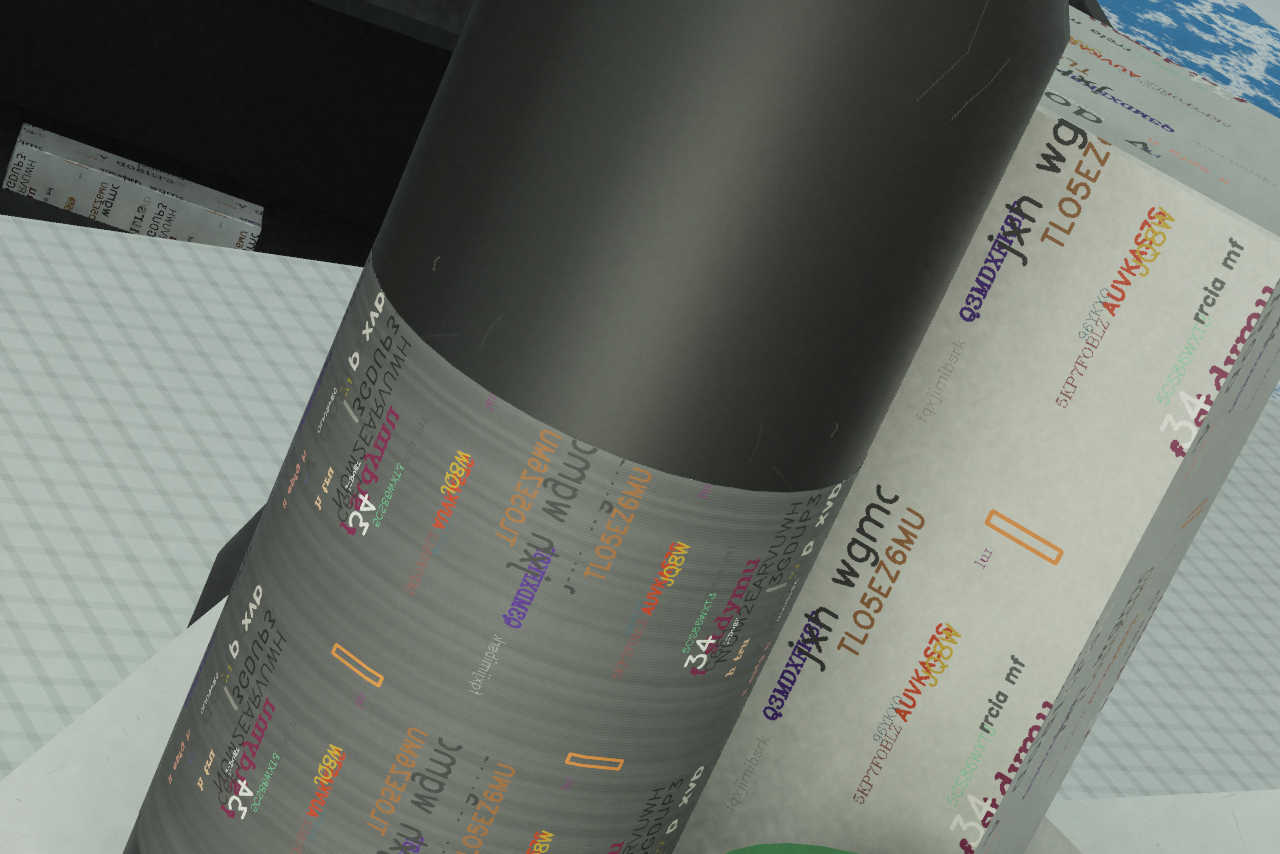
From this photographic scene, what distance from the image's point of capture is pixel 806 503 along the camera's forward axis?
0.553 meters

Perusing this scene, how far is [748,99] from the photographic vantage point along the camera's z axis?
51.0 cm

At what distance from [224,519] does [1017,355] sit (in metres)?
0.814

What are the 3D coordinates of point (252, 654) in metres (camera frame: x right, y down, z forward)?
(-0.064, 0.037, 0.574)

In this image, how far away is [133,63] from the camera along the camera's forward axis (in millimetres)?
2734

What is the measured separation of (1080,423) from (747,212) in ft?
0.363

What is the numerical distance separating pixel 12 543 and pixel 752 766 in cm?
70.4

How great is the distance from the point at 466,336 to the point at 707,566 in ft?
0.173

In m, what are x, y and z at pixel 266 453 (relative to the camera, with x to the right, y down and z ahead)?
(-0.155, 0.011, 1.450)

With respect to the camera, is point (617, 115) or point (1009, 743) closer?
point (617, 115)

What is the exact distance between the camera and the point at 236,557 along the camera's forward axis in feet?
3.431

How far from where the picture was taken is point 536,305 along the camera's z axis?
0.529m

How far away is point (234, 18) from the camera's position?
8.940ft

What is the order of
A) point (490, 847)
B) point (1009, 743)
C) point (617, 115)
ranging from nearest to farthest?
1. point (617, 115)
2. point (490, 847)
3. point (1009, 743)

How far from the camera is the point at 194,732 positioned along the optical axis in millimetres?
588

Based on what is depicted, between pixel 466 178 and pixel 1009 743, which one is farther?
pixel 1009 743

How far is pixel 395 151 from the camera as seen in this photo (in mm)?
2787

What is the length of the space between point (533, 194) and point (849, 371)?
0.186ft

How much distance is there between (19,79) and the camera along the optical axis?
2732 millimetres

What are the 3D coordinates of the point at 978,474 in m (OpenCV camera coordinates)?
(0.060, 0.008, 0.614)

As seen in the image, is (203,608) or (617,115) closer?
(617,115)

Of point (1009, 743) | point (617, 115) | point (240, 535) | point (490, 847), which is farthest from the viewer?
point (240, 535)

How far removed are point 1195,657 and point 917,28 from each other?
3.864ft
